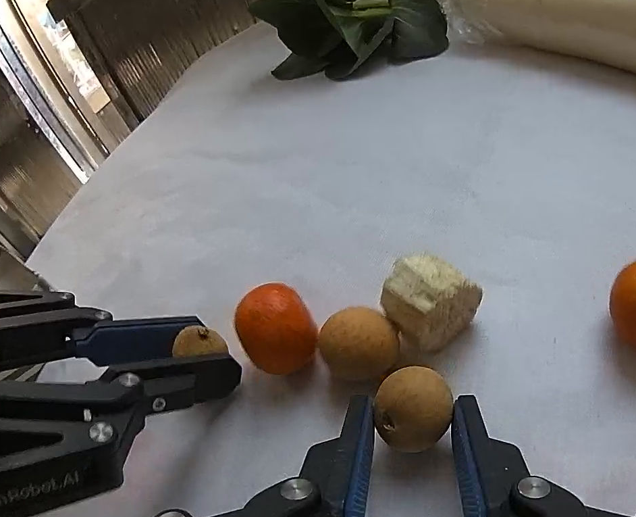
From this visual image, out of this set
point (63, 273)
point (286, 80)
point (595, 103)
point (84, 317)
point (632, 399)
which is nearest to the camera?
point (632, 399)

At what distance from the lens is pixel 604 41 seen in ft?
0.647

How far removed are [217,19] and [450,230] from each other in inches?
27.84

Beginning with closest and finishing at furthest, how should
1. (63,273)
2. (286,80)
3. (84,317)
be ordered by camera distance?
(84,317)
(63,273)
(286,80)

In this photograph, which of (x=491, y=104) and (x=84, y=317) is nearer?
(x=84, y=317)

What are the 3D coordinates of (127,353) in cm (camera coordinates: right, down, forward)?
(-8.2, 3.7, 15.9)

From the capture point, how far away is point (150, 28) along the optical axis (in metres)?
0.772

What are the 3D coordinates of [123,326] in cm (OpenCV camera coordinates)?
(-8.2, 2.5, 15.8)

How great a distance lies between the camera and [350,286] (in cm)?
17.5

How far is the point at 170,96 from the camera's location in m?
0.458

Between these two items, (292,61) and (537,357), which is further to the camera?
(292,61)

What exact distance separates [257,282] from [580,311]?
14.2cm

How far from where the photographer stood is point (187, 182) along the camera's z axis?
291 millimetres

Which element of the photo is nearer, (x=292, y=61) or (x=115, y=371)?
(x=115, y=371)

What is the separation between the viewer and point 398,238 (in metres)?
0.182

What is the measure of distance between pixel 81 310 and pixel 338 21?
0.264 meters

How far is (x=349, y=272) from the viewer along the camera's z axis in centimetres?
18.1

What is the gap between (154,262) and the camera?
0.245 m

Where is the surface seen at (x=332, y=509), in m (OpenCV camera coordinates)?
(0.001, 0.046, 0.068)

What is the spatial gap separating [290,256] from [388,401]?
0.340 ft

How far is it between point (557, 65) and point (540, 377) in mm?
227

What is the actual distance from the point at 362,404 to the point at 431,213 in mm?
104

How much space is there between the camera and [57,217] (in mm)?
379
